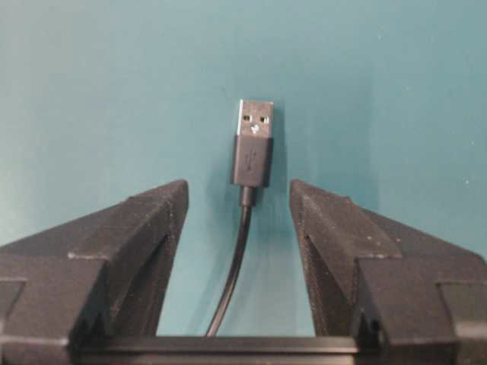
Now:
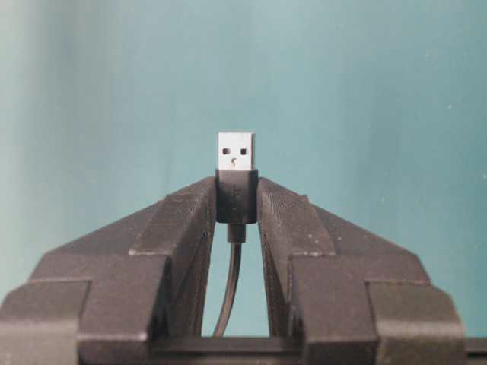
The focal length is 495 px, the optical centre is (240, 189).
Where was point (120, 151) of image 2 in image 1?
[42, 125]
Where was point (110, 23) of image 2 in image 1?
out of view
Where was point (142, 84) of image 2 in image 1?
[64, 23]
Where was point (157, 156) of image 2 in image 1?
[94, 129]
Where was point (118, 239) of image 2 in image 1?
on the gripper
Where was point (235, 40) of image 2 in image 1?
out of view
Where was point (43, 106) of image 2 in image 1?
out of view
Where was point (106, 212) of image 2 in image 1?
[30, 213]
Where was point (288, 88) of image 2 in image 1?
[278, 14]
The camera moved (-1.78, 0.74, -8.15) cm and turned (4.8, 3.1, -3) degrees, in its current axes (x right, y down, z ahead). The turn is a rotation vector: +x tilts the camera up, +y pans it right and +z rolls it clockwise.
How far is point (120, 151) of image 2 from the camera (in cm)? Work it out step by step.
In image 1: (42, 125)
Lens distortion: small
Corrected for the turn = (42, 125) rotated by (-4.8, -3.1, 3) degrees = (15, 155)
Disparity in x = 15 - 120 = -105 px
Pixels from centre = 15 - 240 = -225 px
Depth = (focal length * move right - pixels from centre * move ahead) / disparity = (495 * (-1.78) - (-225) * (-8.15)) / (-105) = (-881.1 - 1833.75) / (-105) = -2714.85 / (-105) = 25.9 cm
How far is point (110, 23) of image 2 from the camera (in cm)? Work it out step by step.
In image 1: out of view, so can't triangulate
Estimated depth ~ 25.7 cm
